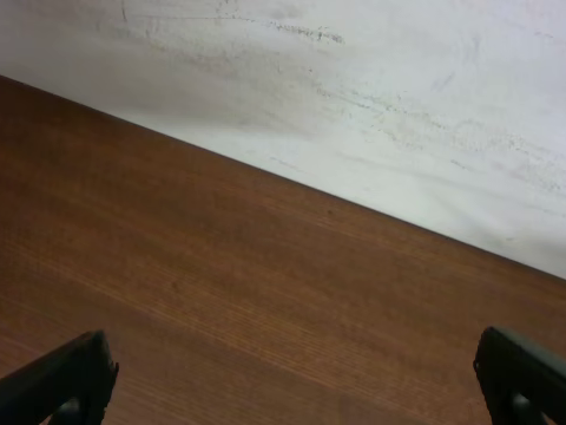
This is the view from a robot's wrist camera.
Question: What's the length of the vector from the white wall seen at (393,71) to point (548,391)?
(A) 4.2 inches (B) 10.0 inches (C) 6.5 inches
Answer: C

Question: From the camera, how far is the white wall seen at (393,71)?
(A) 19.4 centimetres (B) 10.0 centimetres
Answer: A

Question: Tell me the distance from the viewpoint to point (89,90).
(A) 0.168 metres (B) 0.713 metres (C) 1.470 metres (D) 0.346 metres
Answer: D

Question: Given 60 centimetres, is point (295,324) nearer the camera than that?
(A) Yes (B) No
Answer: A

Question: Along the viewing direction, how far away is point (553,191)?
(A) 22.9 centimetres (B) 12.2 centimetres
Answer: A

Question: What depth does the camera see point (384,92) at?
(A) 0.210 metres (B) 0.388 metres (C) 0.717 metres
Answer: A

